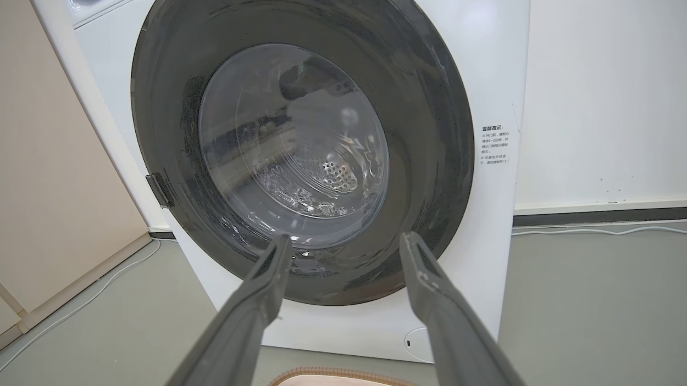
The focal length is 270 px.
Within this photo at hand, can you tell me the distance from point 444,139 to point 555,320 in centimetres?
59.9

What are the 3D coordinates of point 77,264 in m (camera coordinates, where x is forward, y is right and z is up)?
(1.066, -1.103, -0.296)

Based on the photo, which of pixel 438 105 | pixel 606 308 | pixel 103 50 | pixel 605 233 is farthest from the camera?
pixel 605 233

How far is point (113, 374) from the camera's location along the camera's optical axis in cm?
68.4

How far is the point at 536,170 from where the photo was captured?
0.816 metres

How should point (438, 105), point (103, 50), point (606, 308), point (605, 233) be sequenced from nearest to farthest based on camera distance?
point (438, 105) < point (103, 50) < point (606, 308) < point (605, 233)

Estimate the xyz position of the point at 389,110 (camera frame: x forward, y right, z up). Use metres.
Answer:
(0.311, 0.051, 0.092)

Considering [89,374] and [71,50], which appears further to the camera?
[71,50]

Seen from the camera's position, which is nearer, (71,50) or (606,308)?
(606,308)

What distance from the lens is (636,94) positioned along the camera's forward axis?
68.0cm

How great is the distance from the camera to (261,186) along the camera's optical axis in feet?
1.559

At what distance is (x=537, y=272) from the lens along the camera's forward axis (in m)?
0.741

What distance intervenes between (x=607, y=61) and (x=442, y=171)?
71.5cm

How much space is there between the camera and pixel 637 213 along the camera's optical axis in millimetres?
791

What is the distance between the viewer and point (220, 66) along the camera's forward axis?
1.200ft

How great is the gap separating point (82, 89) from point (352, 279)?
4.517ft

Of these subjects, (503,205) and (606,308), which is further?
(606,308)

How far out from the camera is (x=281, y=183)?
0.468 metres

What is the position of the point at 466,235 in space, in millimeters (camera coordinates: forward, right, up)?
(374, 172, -60)

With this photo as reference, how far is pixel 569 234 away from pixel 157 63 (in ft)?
3.695

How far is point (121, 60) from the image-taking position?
1.350 feet

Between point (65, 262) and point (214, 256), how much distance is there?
3.438 ft

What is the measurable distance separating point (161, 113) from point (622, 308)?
39.63 inches
